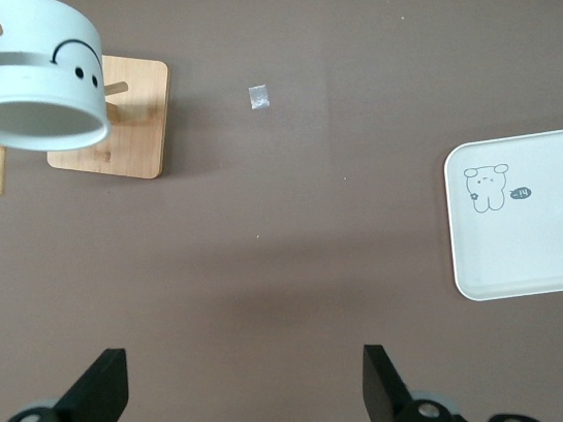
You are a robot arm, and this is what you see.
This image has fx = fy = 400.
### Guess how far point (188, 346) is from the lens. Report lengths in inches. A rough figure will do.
23 in.

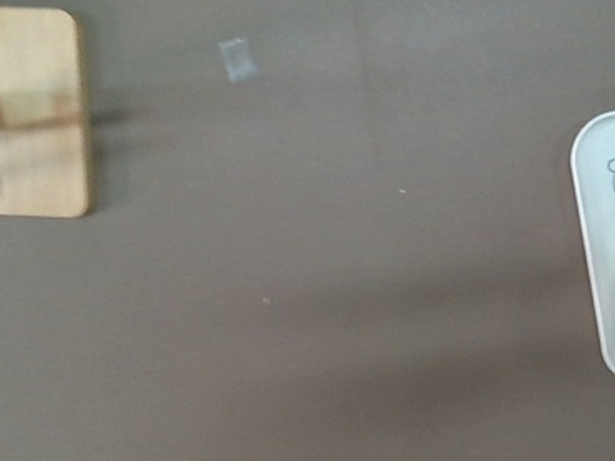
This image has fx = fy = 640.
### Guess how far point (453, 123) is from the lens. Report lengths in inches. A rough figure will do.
19 in.

